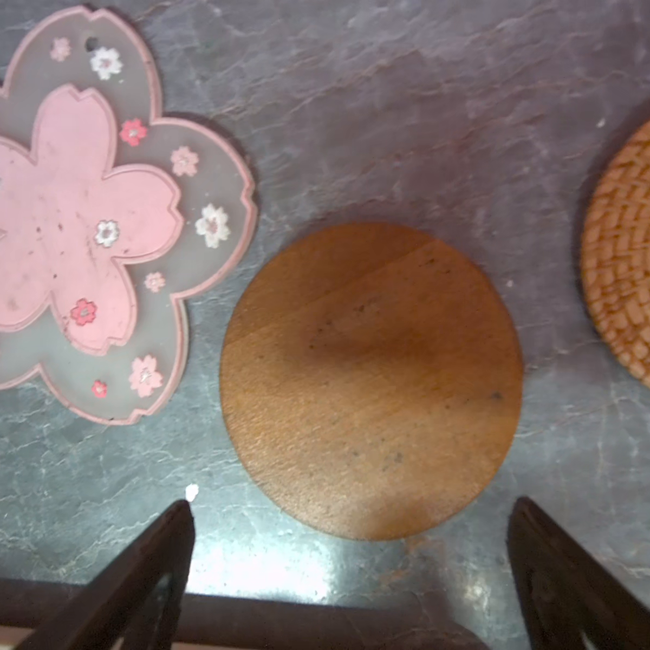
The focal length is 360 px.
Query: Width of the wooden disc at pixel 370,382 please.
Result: 10.9cm
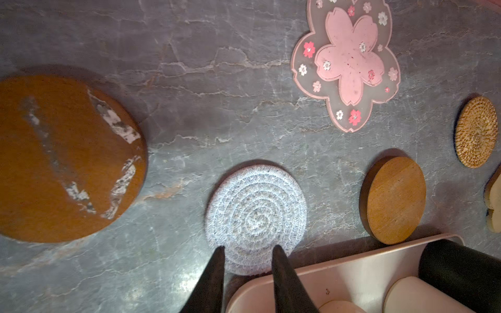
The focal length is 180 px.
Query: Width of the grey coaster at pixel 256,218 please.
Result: 10.8cm
